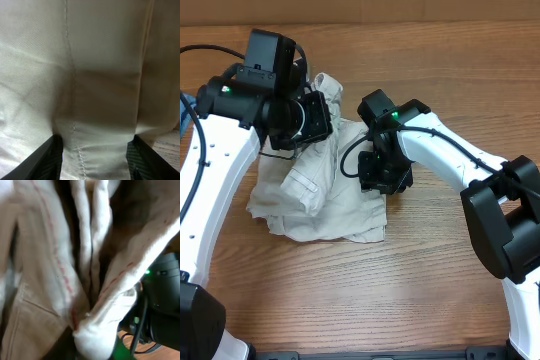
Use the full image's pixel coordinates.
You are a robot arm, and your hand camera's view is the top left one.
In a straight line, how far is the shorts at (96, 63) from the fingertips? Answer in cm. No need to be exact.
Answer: Around 5 centimeters to the shorts at (96, 63).
